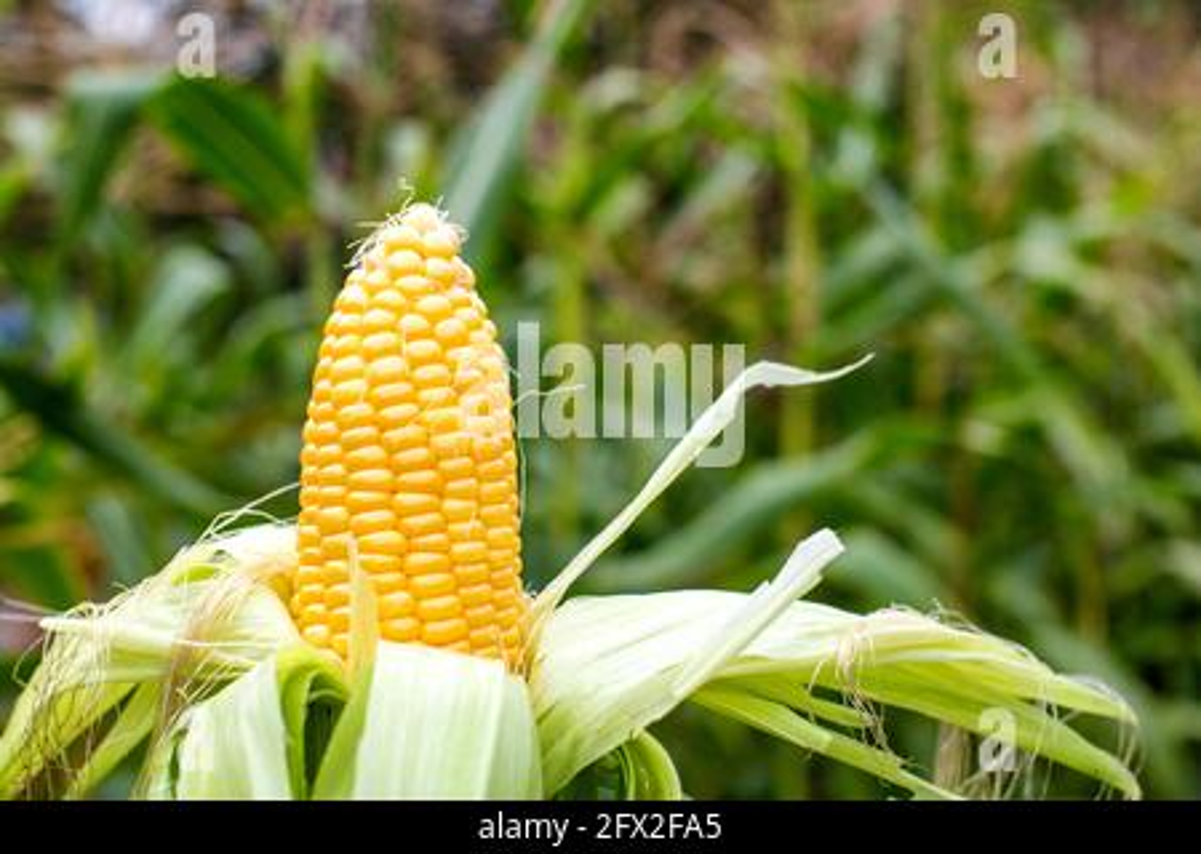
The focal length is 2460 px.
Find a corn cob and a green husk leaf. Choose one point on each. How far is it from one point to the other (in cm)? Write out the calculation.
Corn cob: at (409, 457), depth ≈ 53.0 cm
Green husk leaf: at (676, 471), depth ≈ 55.4 cm
Gap in the image plane ≈ 5.8 cm
Depth gap = 55.4 - 53.0 = 2.4 cm
Total distance = sqrt(gap in the image plane^2 + depth gap^2) = sqrt(5.8^2 + 2.4^2) = 6.3 cm
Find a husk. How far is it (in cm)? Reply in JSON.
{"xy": [793, 679], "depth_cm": 54.8}
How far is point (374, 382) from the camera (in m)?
0.529
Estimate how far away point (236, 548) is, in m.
0.560
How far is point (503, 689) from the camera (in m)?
0.503
